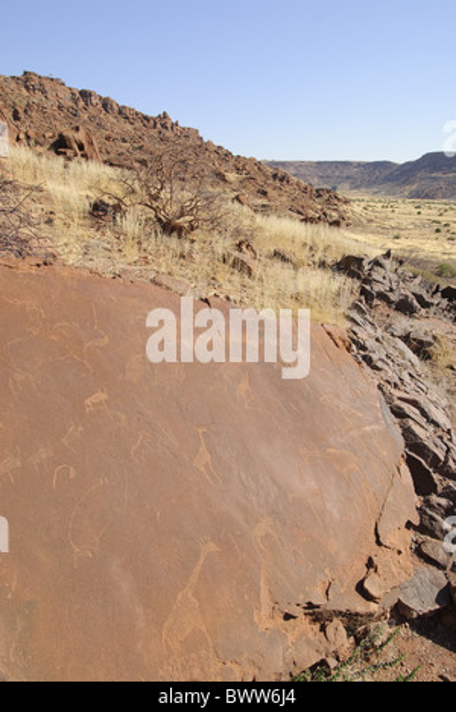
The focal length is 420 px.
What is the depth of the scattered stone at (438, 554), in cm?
302.8
